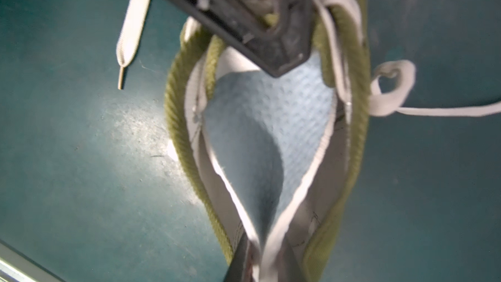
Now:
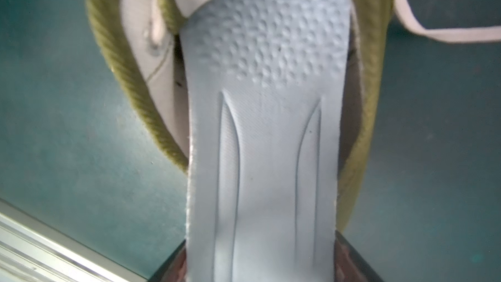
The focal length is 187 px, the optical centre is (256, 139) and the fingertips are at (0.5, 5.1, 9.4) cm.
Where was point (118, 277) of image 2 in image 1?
out of view
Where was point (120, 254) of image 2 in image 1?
[81, 278]
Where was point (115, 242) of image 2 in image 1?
[79, 263]
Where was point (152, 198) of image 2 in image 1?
[133, 216]
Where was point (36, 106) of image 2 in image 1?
[25, 109]
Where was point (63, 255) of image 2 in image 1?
[8, 276]
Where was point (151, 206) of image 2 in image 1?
[130, 225]
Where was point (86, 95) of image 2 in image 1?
[84, 106]
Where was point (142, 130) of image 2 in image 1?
[137, 148]
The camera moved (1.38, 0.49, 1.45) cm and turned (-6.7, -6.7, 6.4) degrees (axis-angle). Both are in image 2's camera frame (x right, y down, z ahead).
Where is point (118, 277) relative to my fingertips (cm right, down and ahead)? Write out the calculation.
Same point in image 1: out of view, so can't triangulate
Depth by eye ≈ 21.6 cm
Right of the camera ≈ -16.1 cm
Down from the camera ≈ 14.9 cm
Offset = (right, down, depth) − fingertips = (-16.1, 14.9, 21.6) − (0.5, 5.1, 9.4) = (-16.6, 9.8, 12.2) cm
Is that point where the fingertips would close? no
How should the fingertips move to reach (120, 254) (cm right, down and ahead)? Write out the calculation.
Same point in image 1: (81, 278)
Lens distortion: small
Corrected for the turn = (81, 278) rotated by (6.7, 6.7, -6.4) degrees = (141, 251)
Shift in x = 141 − 120 = 21 px
Pixels from centre = 141 − 256 = -115 px
Depth = (focal length × move right − pixels from centre × move ahead) / shift = (187 × 1.38 − (-115) × 1.45) / 21 = (258.06 − (-166.75)) / 21 = 424.81 / 21 = 20.2 cm
Right of the camera ≈ -14.8 cm
Down from the camera ≈ 11.7 cm
Offset = (right, down, depth) − fingertips = (-14.8, 11.7, 20.2) − (0.5, 5.1, 9.4) = (-15.3, 6.6, 10.8) cm
Is that point where the fingertips would close? no
